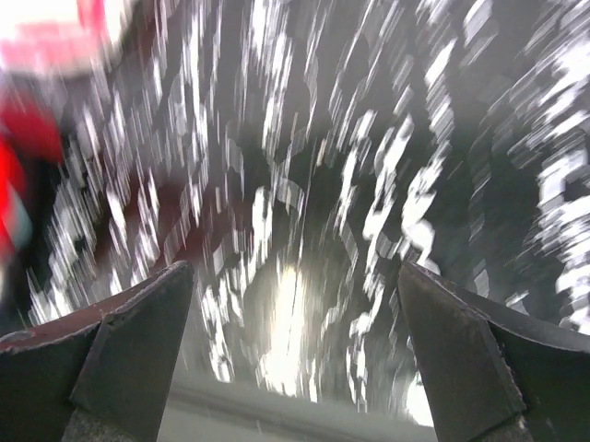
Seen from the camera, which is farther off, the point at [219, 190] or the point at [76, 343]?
The point at [219, 190]
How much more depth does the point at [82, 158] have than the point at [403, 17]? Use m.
0.127 m
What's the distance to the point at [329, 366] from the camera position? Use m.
0.365 m
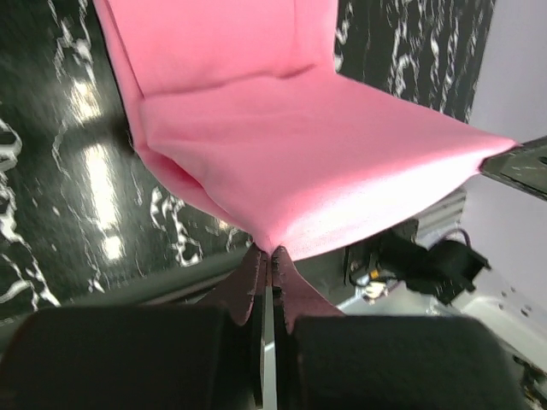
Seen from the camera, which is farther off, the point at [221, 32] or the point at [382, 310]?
The point at [382, 310]
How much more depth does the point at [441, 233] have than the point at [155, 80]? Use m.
0.471 m
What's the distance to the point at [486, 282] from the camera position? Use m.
0.453 m
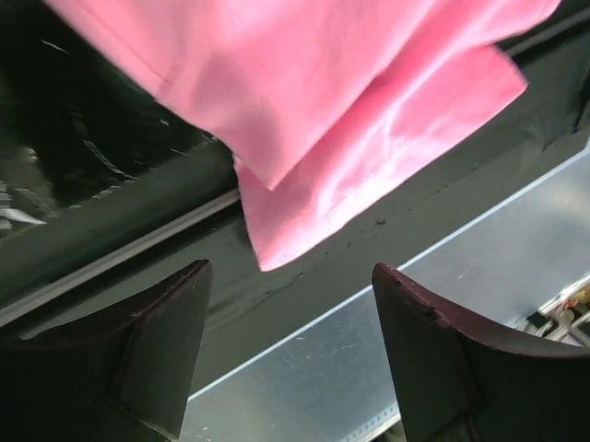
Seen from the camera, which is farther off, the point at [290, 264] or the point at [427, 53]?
The point at [290, 264]
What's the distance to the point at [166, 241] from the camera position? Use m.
0.167 m
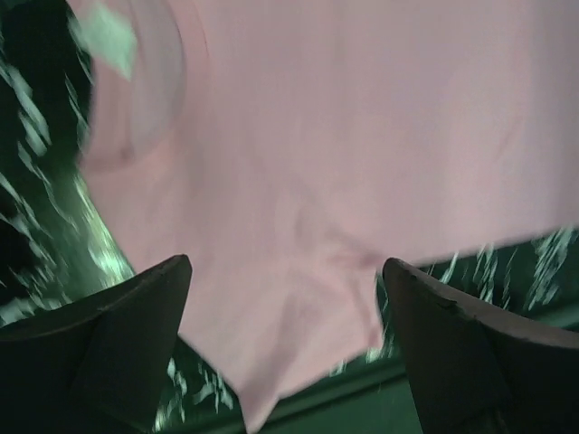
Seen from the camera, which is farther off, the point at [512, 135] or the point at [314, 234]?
The point at [512, 135]
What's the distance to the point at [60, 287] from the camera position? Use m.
0.287 m
